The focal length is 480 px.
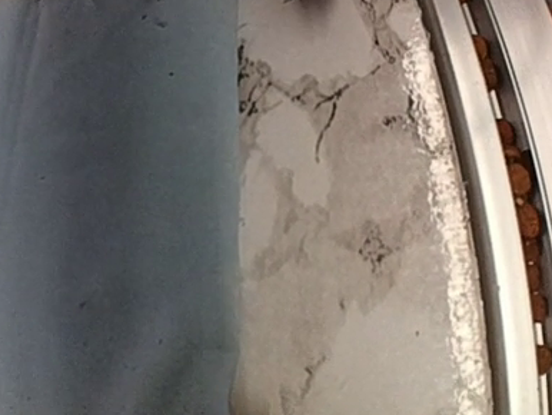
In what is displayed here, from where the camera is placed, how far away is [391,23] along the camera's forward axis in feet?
0.402

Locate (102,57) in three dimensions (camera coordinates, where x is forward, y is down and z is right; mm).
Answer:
(130, -43, -50)

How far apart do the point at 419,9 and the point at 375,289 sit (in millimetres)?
78

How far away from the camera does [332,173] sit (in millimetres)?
114

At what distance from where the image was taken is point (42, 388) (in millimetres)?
108

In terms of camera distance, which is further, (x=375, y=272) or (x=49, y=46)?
(x=49, y=46)

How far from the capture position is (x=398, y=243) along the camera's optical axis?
0.109 metres

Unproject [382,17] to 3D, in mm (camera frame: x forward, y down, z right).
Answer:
(123, -52, 30)

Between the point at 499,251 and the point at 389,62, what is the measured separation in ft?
0.181

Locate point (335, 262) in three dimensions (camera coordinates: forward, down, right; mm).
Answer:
(109, 13, 14)

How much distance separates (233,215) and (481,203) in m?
0.060

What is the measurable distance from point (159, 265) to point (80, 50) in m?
0.070

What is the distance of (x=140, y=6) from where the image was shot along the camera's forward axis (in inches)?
5.22

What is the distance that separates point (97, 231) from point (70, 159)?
0.022 metres

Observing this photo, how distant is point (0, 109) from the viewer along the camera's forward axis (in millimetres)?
130

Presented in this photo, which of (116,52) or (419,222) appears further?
(116,52)

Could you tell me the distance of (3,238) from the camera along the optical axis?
11.9 cm

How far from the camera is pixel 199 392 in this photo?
105mm

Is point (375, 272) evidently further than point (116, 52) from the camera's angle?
No

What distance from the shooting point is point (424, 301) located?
105 mm
